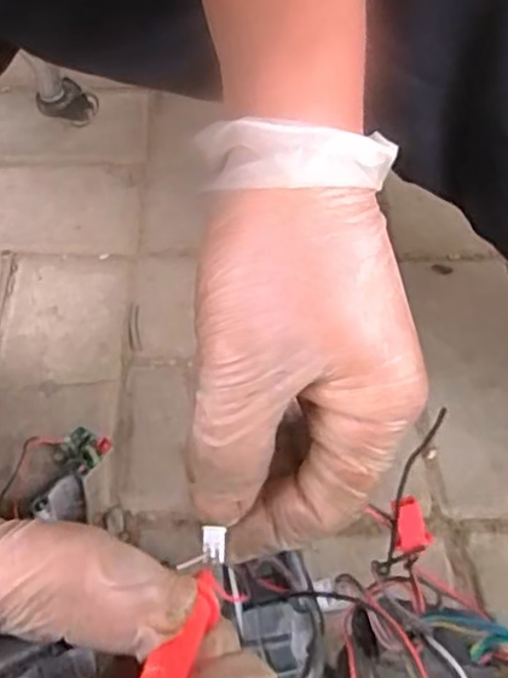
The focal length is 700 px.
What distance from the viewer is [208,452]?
8.15 inches

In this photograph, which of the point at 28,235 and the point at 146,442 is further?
the point at 28,235

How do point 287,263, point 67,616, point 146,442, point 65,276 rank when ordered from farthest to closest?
point 65,276 → point 146,442 → point 287,263 → point 67,616

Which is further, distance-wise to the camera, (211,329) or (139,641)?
(211,329)

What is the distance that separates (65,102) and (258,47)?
0.422m

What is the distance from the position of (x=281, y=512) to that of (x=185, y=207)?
1.309ft

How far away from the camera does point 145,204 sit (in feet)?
1.921

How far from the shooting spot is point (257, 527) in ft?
0.744

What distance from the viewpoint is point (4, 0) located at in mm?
336

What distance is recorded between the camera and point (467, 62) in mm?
327

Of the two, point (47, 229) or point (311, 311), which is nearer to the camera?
point (311, 311)

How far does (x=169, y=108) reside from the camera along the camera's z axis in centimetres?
63.3

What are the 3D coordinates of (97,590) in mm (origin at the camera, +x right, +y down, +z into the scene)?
(-35, 53, 166)

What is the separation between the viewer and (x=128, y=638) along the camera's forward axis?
0.550 feet

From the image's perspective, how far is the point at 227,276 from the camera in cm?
19.7

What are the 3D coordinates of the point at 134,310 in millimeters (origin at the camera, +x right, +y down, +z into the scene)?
(-92, -23, 536)

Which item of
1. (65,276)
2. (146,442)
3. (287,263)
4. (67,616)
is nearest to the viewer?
(67,616)

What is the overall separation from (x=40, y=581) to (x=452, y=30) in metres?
0.286

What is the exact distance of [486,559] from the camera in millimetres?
474

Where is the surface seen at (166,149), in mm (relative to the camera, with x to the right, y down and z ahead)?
(-80, -173, 614)

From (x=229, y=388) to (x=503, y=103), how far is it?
22.5cm

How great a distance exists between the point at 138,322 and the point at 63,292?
0.065 meters

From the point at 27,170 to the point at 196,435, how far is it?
46.5cm
